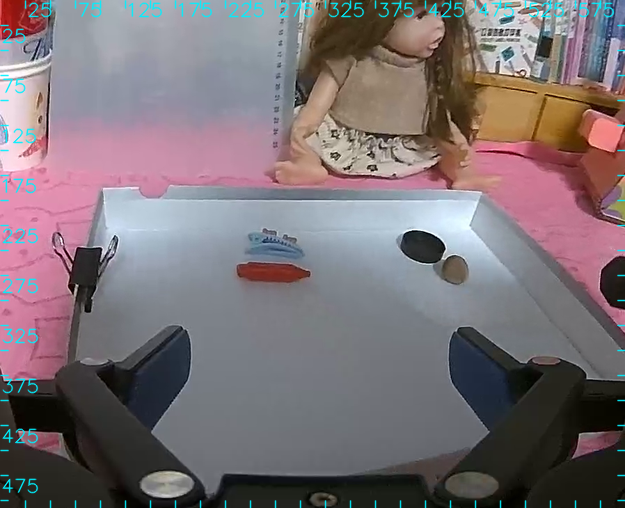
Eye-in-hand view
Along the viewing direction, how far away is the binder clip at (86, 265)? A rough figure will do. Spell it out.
twenty-six centimetres
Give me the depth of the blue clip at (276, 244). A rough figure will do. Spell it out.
thirty-four centimetres
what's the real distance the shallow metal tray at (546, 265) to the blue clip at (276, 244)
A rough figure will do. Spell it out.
nineteen centimetres
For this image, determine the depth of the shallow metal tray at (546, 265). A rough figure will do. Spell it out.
thirty-four centimetres
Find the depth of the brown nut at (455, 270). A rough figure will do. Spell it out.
thirty-five centimetres
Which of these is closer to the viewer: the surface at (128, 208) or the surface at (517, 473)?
the surface at (517, 473)
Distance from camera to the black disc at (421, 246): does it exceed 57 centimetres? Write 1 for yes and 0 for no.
0
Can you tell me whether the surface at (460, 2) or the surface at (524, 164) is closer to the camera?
the surface at (460, 2)
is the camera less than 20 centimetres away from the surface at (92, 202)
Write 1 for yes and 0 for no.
0
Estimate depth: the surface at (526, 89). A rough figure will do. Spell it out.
fifty-eight centimetres
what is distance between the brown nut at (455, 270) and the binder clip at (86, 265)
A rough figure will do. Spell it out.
twenty-four centimetres
